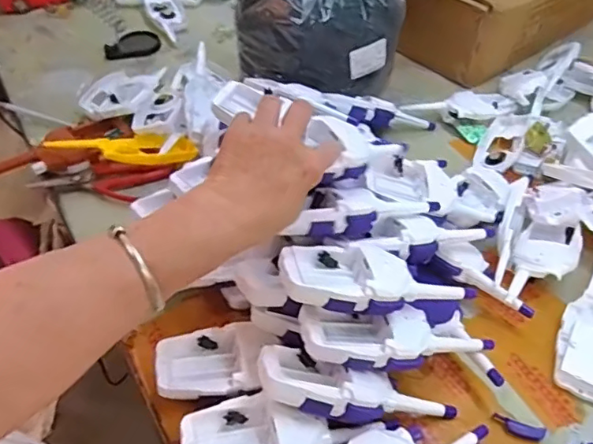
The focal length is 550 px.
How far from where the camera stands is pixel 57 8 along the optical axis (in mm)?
1000

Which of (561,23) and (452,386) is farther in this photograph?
(561,23)

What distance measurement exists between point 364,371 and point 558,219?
29.8cm

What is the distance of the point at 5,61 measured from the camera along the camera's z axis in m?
0.876

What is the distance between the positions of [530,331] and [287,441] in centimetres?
27.0

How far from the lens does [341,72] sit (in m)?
0.739

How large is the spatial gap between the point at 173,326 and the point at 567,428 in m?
0.367

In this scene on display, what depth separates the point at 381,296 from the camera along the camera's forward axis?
423 mm

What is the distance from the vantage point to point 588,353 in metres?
0.488

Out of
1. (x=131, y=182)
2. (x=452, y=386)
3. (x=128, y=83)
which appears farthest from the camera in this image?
(x=128, y=83)

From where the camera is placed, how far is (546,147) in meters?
0.697

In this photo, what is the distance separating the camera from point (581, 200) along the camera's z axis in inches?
23.28

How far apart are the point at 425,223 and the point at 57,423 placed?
1.000 metres

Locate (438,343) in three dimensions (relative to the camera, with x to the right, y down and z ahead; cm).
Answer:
(11.9, 10.1, 45.0)

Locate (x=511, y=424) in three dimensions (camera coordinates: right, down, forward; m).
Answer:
(0.181, 0.171, 0.452)

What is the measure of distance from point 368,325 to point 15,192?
86.2cm

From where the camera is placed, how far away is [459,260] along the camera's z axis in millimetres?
531

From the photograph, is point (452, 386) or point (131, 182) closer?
point (452, 386)

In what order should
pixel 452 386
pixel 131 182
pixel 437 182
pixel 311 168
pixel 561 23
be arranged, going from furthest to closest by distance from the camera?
pixel 561 23
pixel 131 182
pixel 437 182
pixel 452 386
pixel 311 168

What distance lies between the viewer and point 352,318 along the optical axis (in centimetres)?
46.3

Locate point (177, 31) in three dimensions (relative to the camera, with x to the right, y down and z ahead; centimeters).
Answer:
(-20.3, -32.5, 94.3)

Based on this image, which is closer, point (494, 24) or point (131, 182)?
point (131, 182)

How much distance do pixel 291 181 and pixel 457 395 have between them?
0.244 m
